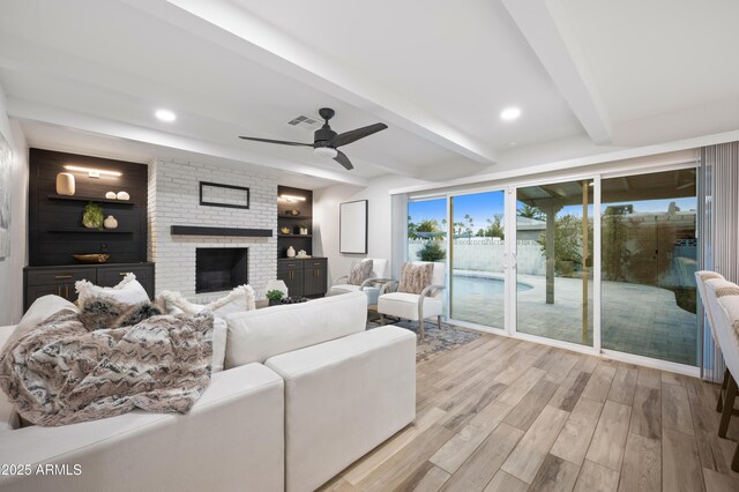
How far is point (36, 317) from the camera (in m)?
1.569
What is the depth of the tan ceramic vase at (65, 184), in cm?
402.3
